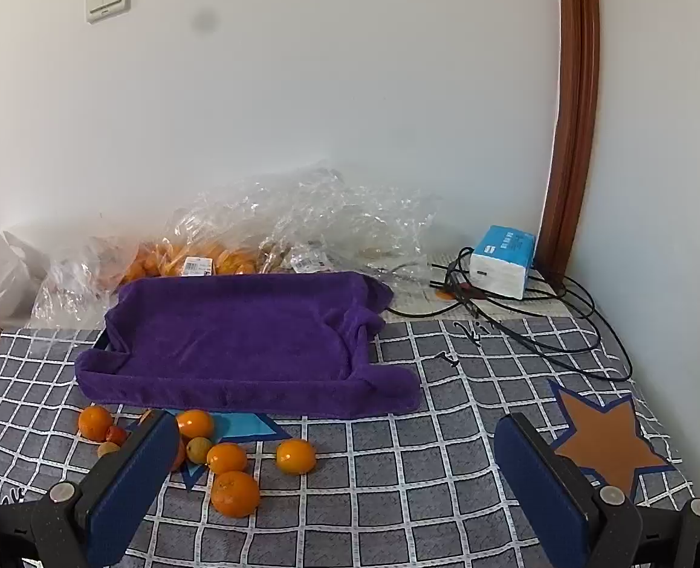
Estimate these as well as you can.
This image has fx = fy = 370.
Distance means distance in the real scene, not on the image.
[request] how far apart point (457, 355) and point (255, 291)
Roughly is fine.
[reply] 28 cm.
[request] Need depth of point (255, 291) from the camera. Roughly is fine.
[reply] 51 cm.
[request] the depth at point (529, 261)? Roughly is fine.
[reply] 52 cm.
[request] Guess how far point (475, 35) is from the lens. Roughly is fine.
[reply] 50 cm.
